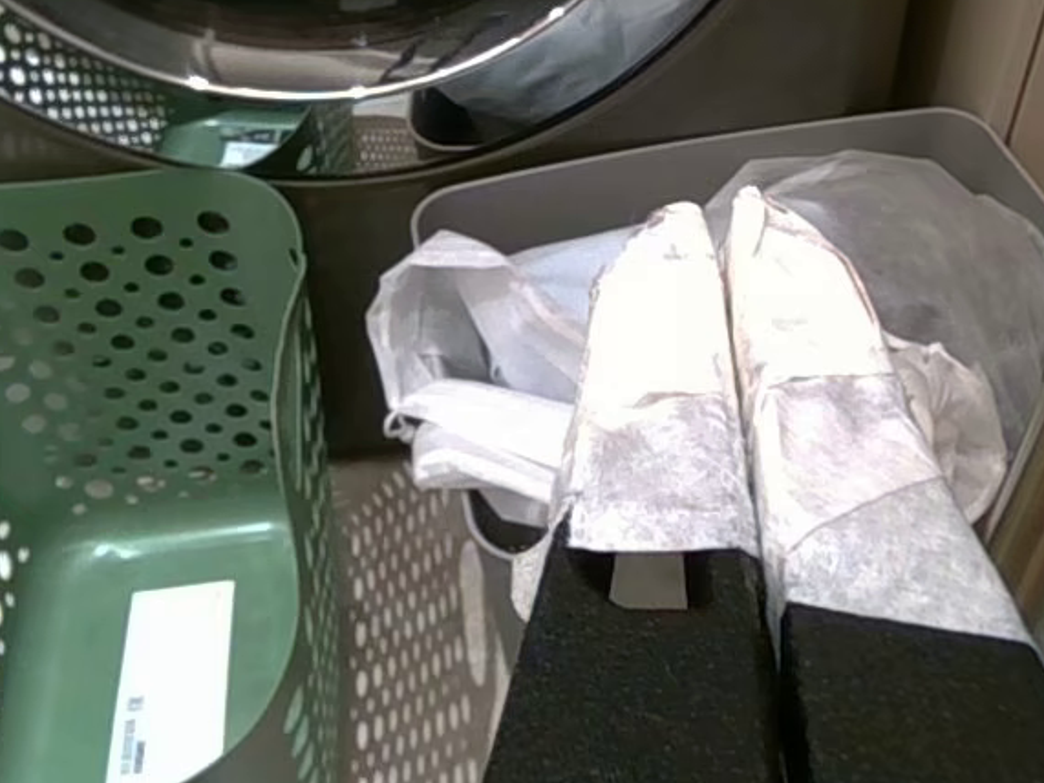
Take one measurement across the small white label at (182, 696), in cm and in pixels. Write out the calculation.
Real span ≈ 7.6 cm
Opposite edges: (117, 688), (226, 703)
Span in pixels = √((226 − 117)² + (703 − 688)²) = 110 px
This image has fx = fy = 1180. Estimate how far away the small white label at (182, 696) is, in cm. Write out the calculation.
Depth = focal length × real span / span in pixels = 1180 × 7.6 / 110 = 81.5 cm
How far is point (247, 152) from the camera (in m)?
0.676
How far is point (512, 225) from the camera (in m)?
0.708
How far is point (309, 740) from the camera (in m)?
0.565
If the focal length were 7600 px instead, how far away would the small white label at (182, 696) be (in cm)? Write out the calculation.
Depth = focal length × real span / span in pixels = 7600 × 7.6 / 110 = 525.1 cm
